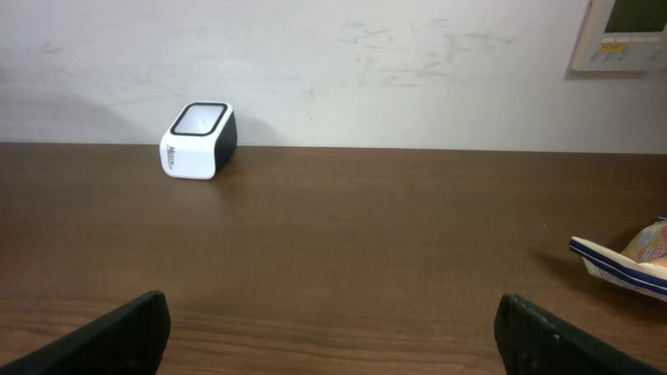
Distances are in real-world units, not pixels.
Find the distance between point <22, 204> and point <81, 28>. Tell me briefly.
It's about 30.9 cm.

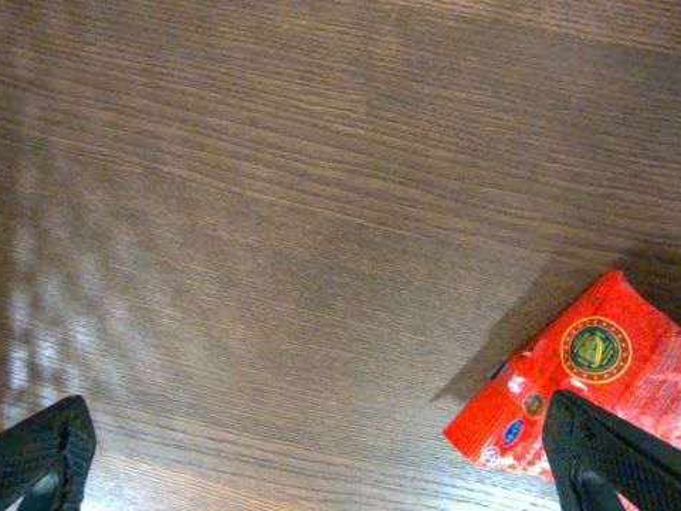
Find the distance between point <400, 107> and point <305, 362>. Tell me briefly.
It's about 14.5 cm.

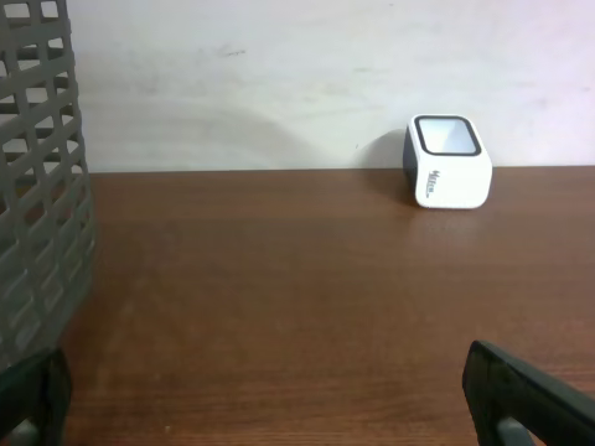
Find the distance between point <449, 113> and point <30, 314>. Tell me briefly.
It's about 58.2 cm.

